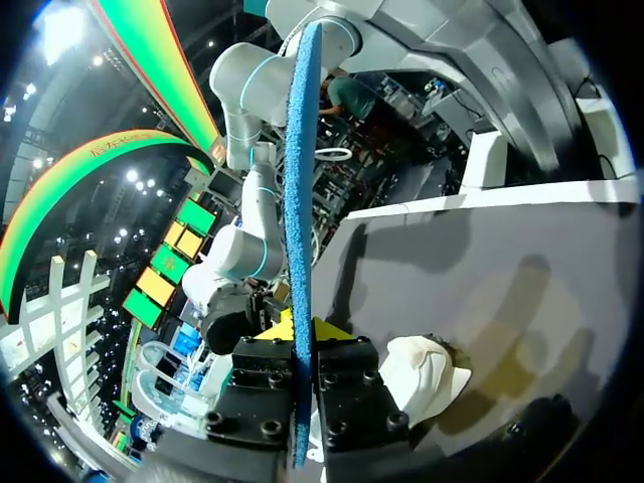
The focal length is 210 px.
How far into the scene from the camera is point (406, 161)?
253.6 cm

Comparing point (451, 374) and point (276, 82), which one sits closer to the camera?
point (451, 374)

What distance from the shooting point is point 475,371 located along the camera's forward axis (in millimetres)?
172

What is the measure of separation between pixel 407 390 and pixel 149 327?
8025 mm

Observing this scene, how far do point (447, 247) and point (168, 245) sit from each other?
7.757m

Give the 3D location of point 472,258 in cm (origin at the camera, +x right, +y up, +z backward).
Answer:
(25.9, -2.8, -28.1)

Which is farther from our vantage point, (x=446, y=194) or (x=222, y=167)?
(x=222, y=167)

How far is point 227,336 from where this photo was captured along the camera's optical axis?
26.2 centimetres

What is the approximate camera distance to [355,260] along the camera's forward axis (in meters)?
0.678

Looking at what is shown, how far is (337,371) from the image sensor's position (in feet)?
0.230

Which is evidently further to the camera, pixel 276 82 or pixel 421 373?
pixel 276 82

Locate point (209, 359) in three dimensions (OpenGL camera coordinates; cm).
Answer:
(-278.0, -313.8, -449.7)

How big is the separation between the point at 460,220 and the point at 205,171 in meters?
7.181

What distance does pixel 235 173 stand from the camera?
7.012 feet

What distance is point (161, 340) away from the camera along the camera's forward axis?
522.5 cm

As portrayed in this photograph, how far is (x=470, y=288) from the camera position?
25.7cm

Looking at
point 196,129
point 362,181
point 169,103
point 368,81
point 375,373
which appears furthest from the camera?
point 196,129

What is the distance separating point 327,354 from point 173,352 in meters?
6.550

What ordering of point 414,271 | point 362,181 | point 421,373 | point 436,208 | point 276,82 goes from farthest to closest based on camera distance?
point 362,181 → point 436,208 → point 414,271 → point 276,82 → point 421,373

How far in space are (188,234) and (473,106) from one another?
7.226m

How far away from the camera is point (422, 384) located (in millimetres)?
162

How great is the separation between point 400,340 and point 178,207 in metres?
7.553

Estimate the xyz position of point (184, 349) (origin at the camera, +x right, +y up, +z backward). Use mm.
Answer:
(-3940, -3286, -4940)
